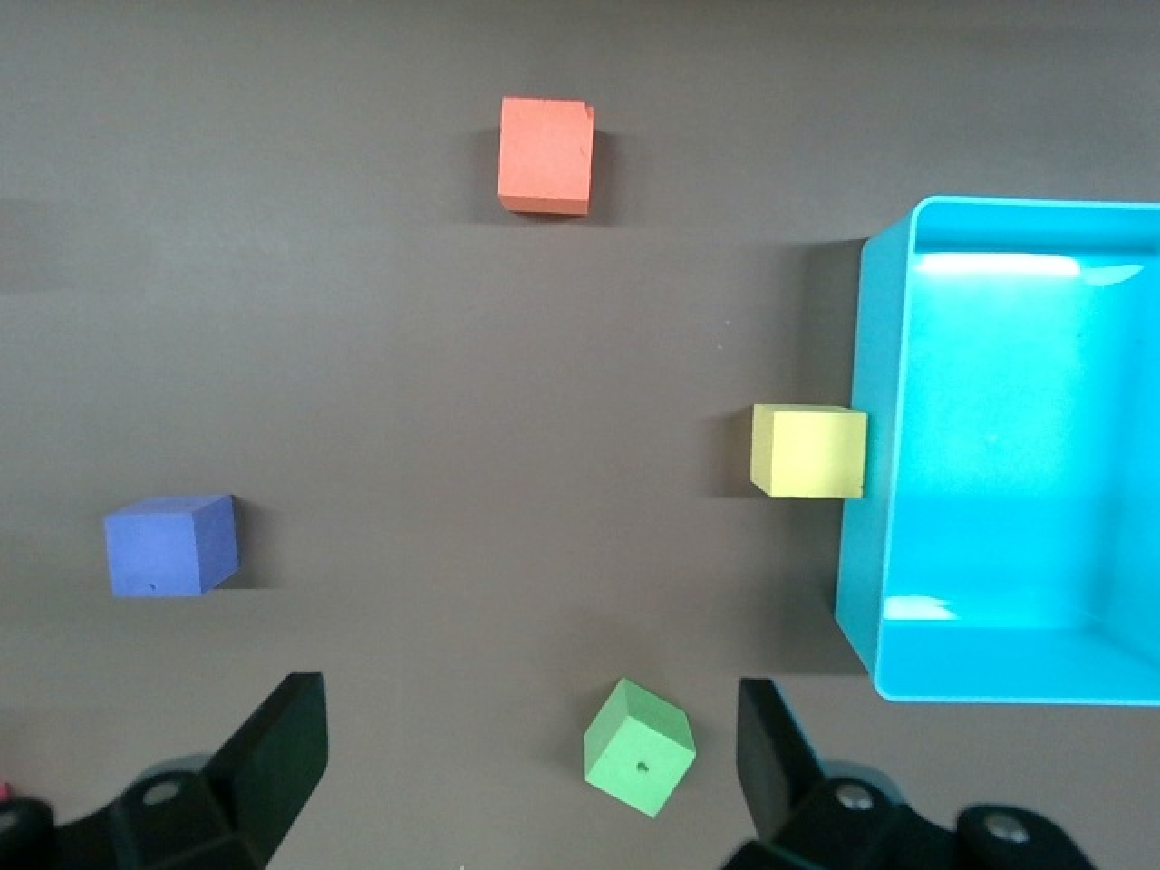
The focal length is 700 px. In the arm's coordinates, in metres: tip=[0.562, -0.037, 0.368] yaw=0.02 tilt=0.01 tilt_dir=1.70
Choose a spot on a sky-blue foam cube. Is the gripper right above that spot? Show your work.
Sky-blue foam cube: at (171, 544)
Spot straight below the gripper: (566, 463)
Offset right in the picture ≈ -0.271 m
Offset up in the picture ≈ -0.044 m
Picture right, in the arm's axes = (cos(yaw), sin(yaw)) = (cos(0.02), sin(0.02)) = (1.000, 0.020)
Picture up, in the arm's axes = (-sin(yaw), cos(yaw)) = (-0.020, 1.000)
Move = offset right · picture right + offset up · picture up = -0.271 · (1.000, 0.020) + (-0.044) · (-0.020, 1.000) = (-0.270, -0.049) m
Goal = tip + move = (0.562, -0.037) + (-0.270, -0.049) = (0.292, -0.086) m
Length of the move = √((-0.270)² + (-0.049)²) = 0.274 m
Lined up (within 0.02 m)? 0.274 ≥ 0.02, so no
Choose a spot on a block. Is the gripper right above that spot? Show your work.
Block: at (638, 742)
Spot straight below the gripper: (566, 463)
Offset right in the picture ≈ 0.050 m
Offset up in the picture ≈ -0.194 m
Picture right, in the arm's axes = (cos(yaw), sin(yaw)) = (cos(0.02), sin(0.02)) = (1.000, 0.020)
Picture up, in the arm's axes = (-sin(yaw), cos(yaw)) = (-0.020, 1.000)
Move = offset right · picture right + offset up · picture up = 0.050 · (1.000, 0.020) + (-0.194) · (-0.020, 1.000) = (0.054, -0.193) m
Goal = tip + move = (0.562, -0.037) + (0.054, -0.193) = (0.616, -0.230) m
Length of the move = √(0.054² + (-0.193)²) = 0.200 m
Lined up (within 0.02 m)? 0.200 ≥ 0.02, so no
